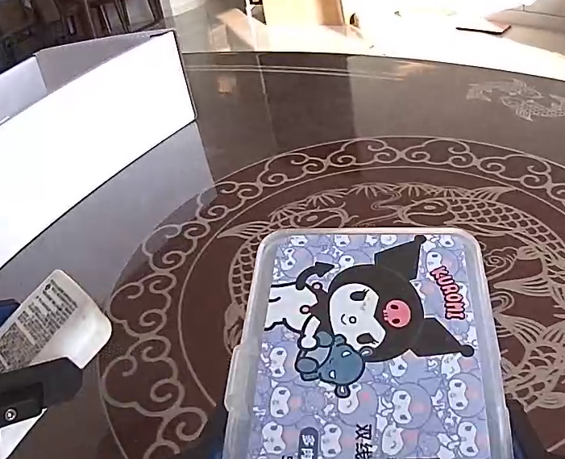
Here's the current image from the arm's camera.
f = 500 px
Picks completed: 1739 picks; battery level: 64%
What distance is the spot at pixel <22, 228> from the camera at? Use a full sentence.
The depth of the spot at pixel <22, 228> is 15.2 in.
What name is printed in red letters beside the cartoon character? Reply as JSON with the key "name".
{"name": "KUROMI"}
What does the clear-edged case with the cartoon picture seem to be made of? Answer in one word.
Plastic
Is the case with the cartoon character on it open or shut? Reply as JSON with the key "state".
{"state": "shut"}
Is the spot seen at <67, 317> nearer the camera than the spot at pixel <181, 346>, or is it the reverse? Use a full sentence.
Of the spot at pixel <181, 346> and the spot seen at <67, 317>, the one nearer the lens is the spot seen at <67, 317>.
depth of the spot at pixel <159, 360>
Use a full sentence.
The estimated depth of the spot at pixel <159, 360> from the camera is 10.3 in.
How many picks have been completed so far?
1739 picks
